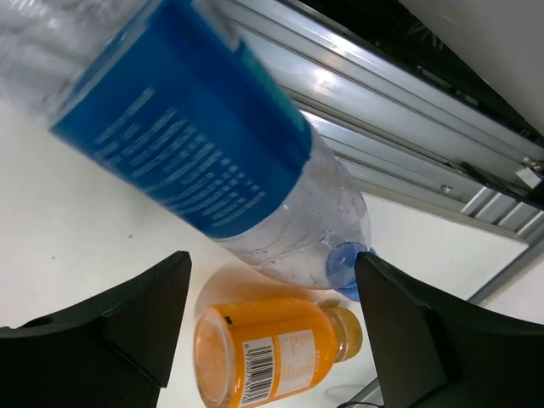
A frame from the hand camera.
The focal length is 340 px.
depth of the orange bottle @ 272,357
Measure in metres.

The depth is 0.191 metres.

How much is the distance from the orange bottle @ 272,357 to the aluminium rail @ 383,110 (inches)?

Just about 6.2 inches.

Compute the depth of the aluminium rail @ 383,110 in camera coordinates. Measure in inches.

Around 7.8 inches.

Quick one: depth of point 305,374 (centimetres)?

Depth: 20.4 centimetres.

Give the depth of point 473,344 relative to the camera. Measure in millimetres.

61 millimetres.

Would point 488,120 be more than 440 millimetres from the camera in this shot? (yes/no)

no

